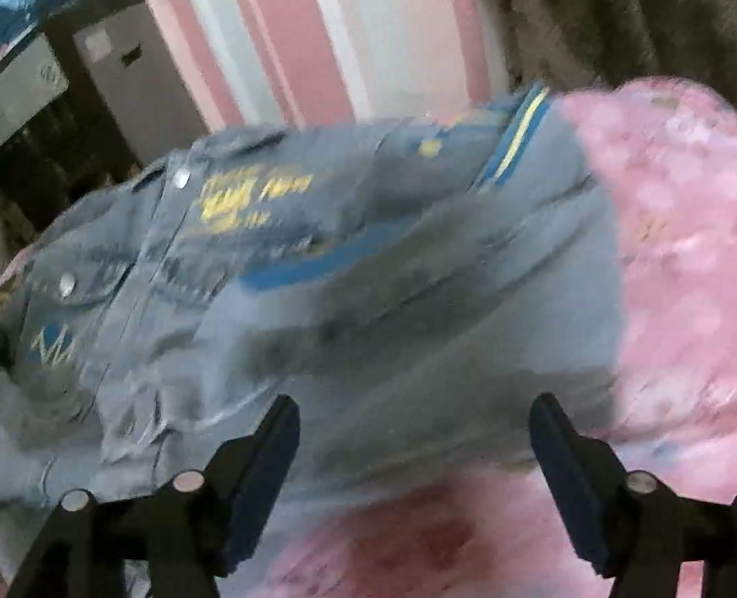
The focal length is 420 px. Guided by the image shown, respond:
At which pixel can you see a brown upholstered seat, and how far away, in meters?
(683, 10), 0.221 meters

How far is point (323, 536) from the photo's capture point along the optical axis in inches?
5.98

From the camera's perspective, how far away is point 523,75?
646mm

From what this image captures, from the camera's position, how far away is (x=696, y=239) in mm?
183

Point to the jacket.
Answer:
(288, 276)

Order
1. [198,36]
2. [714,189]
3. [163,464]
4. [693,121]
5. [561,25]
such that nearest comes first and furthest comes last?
[163,464], [714,189], [693,121], [561,25], [198,36]

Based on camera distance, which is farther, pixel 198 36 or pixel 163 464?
pixel 198 36

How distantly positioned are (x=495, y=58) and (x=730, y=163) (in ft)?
2.063

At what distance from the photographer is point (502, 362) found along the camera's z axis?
0.475ft

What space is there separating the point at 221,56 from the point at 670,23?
78.9 cm

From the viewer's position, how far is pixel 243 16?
0.655m

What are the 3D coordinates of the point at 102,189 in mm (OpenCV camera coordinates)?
(-503, -198, 652)

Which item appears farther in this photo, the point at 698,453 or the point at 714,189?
the point at 714,189

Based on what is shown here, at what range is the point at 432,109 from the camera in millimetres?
808

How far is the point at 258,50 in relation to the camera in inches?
28.11

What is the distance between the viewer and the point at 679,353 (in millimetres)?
149

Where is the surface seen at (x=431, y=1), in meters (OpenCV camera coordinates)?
(0.102, -0.548, 0.626)

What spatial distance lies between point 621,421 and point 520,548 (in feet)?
0.214

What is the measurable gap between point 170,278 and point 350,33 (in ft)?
2.099
